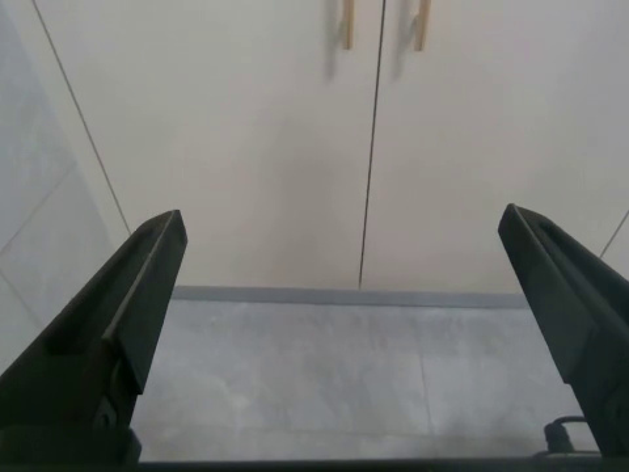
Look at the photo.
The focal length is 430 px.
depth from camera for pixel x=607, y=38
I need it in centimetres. Roughly 48.0 centimetres.
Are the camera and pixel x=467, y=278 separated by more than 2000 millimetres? Nope
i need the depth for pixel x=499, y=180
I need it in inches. 24.2 inches from the camera.
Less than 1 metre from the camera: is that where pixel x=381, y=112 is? Yep
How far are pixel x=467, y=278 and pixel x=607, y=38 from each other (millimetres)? Approximately 414 millimetres.
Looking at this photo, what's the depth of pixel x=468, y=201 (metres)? Roughly 0.643 metres from the viewpoint.
